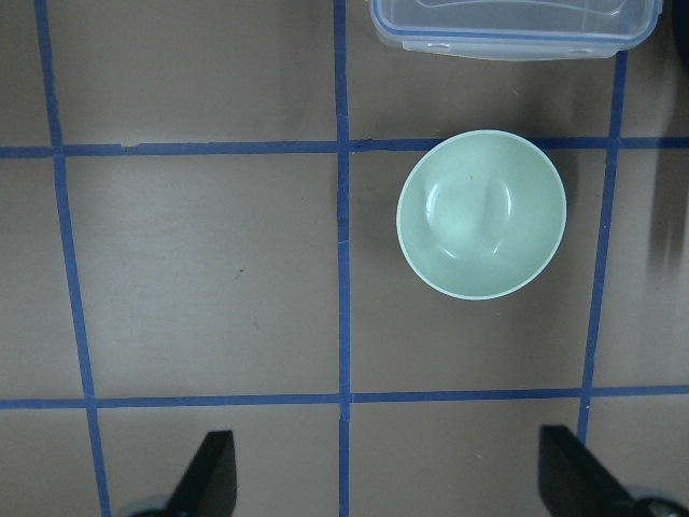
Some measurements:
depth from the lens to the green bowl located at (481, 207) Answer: 43.7cm.
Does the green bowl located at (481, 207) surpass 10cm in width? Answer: Yes.
